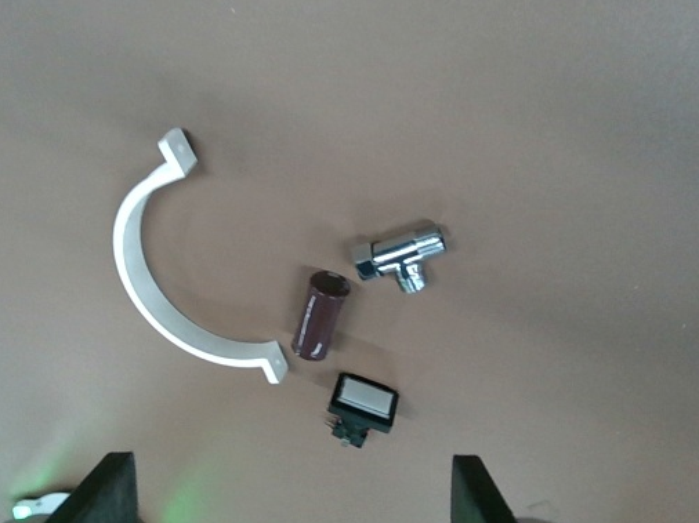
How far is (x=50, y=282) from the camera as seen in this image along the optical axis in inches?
17.23

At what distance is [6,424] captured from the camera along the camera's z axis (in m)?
0.543

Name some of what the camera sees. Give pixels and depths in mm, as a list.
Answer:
- white clamp [147, 280]: 408 mm

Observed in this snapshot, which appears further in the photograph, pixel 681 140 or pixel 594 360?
pixel 594 360

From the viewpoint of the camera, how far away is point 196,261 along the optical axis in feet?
1.310

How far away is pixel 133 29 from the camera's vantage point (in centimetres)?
32.7

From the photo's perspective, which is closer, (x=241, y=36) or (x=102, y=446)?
(x=241, y=36)

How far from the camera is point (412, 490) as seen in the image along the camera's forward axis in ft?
1.540

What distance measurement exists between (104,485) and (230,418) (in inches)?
14.20

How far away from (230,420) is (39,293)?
0.198m

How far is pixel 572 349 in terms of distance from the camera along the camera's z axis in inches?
14.69

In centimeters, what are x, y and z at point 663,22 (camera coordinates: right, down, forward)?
(15.7, -12.0, 27.7)

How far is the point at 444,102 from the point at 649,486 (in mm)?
337

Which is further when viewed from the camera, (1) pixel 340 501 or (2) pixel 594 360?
(1) pixel 340 501

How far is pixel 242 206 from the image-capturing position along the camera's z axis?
0.370 m

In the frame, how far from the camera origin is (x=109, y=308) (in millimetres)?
438

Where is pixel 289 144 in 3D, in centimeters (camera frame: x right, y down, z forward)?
(-3.9, -7.5, 34.3)

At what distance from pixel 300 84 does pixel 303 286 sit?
14.1 centimetres
